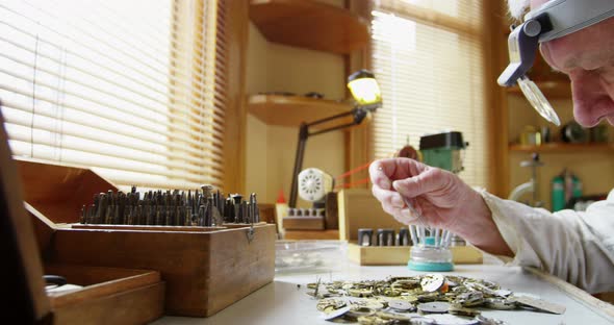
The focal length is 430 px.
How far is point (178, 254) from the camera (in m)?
0.421
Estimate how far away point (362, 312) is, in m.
0.441
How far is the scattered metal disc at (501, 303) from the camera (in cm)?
48.8
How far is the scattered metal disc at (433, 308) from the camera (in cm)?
45.8
